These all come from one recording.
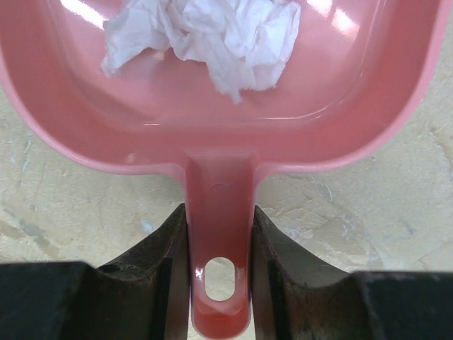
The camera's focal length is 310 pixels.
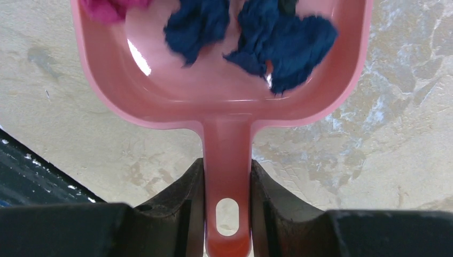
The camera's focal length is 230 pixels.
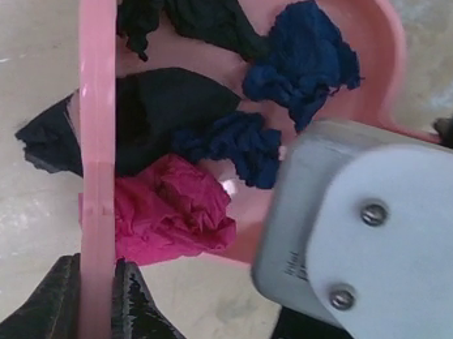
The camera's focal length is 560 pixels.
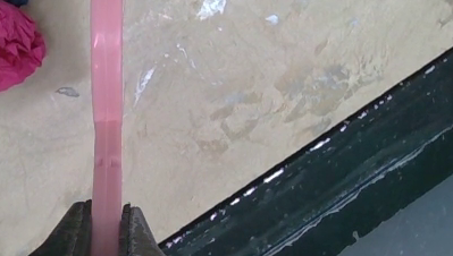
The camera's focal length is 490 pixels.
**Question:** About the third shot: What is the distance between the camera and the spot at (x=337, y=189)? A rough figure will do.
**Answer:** That's 5 inches.

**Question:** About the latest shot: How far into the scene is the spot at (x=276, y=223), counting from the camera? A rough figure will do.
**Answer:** 16 inches from the camera.

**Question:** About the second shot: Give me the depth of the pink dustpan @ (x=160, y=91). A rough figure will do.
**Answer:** 6 inches.

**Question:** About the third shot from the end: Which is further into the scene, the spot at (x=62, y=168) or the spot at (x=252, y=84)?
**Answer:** the spot at (x=62, y=168)

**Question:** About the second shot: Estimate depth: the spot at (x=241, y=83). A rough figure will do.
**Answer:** It's 6 inches away.

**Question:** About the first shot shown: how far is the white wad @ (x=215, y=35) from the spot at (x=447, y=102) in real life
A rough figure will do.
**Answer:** Best guess: 4 inches.

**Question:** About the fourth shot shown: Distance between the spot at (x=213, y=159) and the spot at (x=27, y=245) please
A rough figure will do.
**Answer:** ~6 inches

